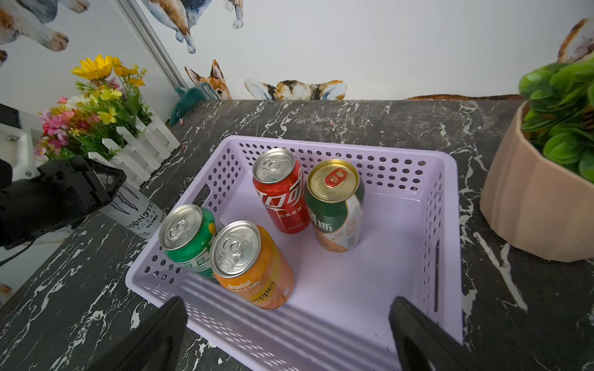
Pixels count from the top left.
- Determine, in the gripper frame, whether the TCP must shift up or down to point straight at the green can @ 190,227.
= down
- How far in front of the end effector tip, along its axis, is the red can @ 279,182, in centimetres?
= 15.6
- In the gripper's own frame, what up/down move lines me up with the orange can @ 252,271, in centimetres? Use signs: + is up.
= -6.0
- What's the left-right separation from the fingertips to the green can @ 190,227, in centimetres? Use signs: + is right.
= -11.2
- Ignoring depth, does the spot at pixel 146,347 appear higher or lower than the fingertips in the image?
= lower
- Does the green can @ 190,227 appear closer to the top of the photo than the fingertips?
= yes
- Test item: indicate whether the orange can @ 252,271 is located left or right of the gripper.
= left
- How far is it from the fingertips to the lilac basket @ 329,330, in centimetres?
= 18.6
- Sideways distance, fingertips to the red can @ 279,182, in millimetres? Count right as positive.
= -12
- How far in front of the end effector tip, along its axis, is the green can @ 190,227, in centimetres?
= 12.9
